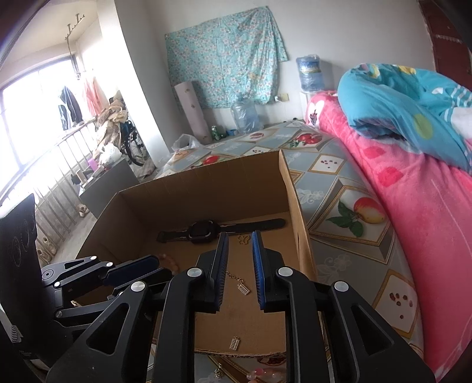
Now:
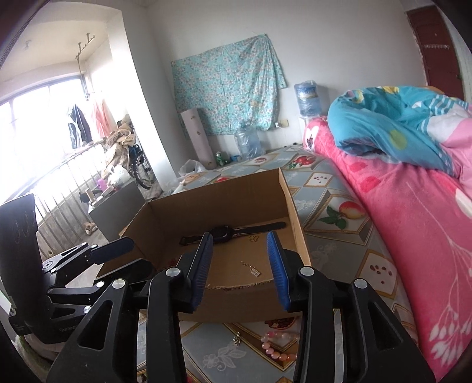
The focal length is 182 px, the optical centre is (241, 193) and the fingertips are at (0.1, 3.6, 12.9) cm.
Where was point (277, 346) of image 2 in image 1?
out of view
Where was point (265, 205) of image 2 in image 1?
[261, 195]
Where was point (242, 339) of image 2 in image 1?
[225, 372]
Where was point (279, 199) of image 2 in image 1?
[278, 188]
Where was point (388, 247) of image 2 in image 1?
[411, 265]
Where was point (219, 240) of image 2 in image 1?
[201, 240]
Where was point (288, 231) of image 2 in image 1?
[289, 232]
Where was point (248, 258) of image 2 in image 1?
[236, 268]
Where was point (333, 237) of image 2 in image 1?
[346, 247]
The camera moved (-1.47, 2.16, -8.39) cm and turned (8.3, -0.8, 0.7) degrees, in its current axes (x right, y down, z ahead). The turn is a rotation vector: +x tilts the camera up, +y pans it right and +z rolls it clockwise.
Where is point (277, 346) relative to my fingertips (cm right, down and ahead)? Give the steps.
Match in image 1: out of view, so can't triangulate
Estimated depth ≈ 15.8 cm
Right of the camera ≈ 4.3 cm
Down from the camera ≈ 18.5 cm
Offset = (right, down, depth) − fingertips = (4.3, 18.5, 15.8) − (0.1, 3.6, 12.9) = (4.2, 14.9, 2.9) cm
Between the fingers? no
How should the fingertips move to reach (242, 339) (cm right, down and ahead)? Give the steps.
Match in image 1: (225, 372)
Lens distortion: too large to triangulate
Estimated depth ≈ 17.8 cm
Right of the camera ≈ 0.1 cm
Down from the camera ≈ 18.8 cm
Offset = (right, down, depth) − fingertips = (0.1, 18.8, 17.8) − (0.1, 3.6, 12.9) = (0.0, 15.2, 4.9) cm
Between the fingers? no
